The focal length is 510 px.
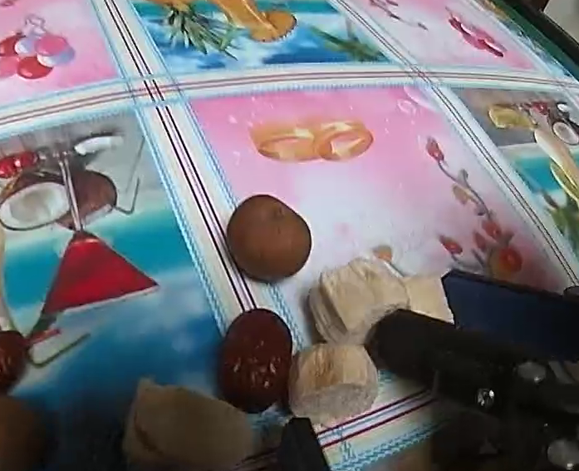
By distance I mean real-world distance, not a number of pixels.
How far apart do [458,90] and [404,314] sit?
6.87 inches

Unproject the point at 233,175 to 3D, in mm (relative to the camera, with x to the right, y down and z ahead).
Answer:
(-19, -21, 176)

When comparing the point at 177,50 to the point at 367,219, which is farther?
the point at 177,50

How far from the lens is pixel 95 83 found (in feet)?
0.63

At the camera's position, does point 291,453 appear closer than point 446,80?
Yes

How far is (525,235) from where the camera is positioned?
200 mm

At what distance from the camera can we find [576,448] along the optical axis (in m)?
0.07

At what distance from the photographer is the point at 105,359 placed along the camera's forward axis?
4.91 inches

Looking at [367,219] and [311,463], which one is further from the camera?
[367,219]

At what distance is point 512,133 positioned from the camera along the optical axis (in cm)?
24.9

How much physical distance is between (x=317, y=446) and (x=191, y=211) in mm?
89

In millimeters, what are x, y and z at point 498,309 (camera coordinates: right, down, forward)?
(63, 20, 142)

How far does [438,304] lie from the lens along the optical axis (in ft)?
0.47

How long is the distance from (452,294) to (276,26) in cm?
17.3

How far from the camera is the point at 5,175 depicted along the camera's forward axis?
154 mm

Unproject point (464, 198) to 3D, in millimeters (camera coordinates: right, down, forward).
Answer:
(73, -17, 202)

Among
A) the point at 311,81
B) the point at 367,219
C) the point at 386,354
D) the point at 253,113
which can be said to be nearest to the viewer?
the point at 386,354

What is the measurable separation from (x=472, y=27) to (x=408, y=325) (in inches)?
11.37

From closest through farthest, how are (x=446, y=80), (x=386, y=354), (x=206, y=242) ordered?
(x=386, y=354)
(x=206, y=242)
(x=446, y=80)

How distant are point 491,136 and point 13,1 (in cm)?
25.9

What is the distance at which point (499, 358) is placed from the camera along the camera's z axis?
0.356 feet

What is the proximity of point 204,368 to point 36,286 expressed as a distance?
54 mm

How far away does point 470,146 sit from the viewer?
0.23m
